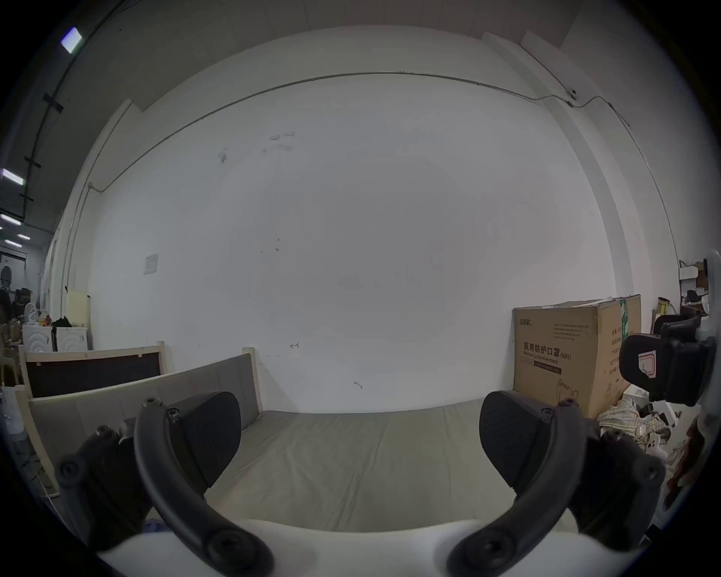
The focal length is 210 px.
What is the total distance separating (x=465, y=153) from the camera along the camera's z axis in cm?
112.9

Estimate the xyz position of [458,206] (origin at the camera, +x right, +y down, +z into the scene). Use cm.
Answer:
(57.1, -48.8, 110.3)

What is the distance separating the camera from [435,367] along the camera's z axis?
1033mm

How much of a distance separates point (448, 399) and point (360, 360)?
0.536m

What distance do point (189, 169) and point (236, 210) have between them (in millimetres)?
914

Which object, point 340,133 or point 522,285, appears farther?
point 340,133

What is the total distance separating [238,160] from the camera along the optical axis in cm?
125.4

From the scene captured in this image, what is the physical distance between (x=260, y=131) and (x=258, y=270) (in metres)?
1.168

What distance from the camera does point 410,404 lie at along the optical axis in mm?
1020

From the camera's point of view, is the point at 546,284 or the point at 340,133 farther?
the point at 340,133

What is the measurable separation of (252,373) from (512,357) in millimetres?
1486

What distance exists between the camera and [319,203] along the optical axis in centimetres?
116.2

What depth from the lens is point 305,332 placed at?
109.8 centimetres

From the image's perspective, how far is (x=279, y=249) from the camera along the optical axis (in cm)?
115.3

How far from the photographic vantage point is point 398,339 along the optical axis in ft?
3.482

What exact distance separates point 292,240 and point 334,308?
1.482ft

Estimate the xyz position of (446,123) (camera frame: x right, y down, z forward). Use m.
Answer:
(0.621, -1.207, 1.161)

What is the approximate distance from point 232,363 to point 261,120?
1823 millimetres

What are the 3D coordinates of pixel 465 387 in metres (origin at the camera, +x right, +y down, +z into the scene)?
(0.576, 0.537, 1.008)

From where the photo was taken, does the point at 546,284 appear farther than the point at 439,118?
No

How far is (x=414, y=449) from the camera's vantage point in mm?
650
